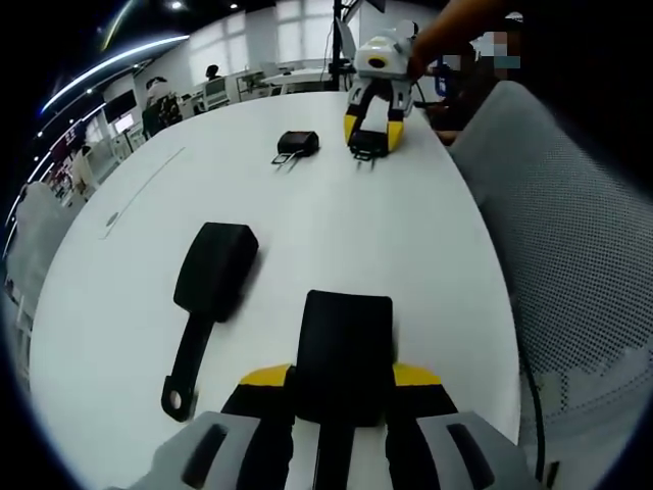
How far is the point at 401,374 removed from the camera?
0.09m

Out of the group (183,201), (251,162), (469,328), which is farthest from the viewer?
(251,162)

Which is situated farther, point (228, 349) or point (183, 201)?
point (183, 201)

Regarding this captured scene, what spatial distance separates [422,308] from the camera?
147 millimetres

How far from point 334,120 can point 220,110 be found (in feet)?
1.68

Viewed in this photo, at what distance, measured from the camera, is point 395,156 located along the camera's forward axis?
0.891ft

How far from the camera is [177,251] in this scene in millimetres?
179

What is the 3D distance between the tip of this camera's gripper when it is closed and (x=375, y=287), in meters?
0.06

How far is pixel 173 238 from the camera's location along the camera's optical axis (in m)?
0.19

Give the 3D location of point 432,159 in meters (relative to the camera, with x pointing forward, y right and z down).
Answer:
(0.274, 0.141, -0.152)

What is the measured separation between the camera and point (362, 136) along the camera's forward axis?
26.3cm

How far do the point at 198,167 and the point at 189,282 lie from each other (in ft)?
0.84

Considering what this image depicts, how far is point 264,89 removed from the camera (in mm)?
2803

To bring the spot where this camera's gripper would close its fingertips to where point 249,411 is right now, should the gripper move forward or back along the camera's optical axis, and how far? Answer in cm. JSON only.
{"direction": "back", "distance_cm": 5.3}

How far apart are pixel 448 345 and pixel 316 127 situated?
1.275 feet

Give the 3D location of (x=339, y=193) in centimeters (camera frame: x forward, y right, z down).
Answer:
(22.0, 0.3, -7.3)

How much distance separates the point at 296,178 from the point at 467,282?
210 mm

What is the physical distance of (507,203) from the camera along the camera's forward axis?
0.17 metres

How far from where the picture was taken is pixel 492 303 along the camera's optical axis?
0.480ft

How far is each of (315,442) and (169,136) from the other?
2.713 ft

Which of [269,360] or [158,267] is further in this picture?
[158,267]

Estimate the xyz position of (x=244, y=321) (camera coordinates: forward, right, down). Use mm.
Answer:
(142, -66, 41)

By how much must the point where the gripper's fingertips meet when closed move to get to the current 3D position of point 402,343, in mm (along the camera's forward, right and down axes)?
(17, 40, -5)

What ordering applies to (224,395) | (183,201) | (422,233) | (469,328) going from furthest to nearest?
(183,201), (422,233), (469,328), (224,395)

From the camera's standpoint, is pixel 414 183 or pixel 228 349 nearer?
pixel 228 349

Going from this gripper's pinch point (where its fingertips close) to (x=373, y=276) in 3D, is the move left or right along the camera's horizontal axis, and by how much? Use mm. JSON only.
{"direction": "right", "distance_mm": 25}

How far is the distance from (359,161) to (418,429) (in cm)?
27.9
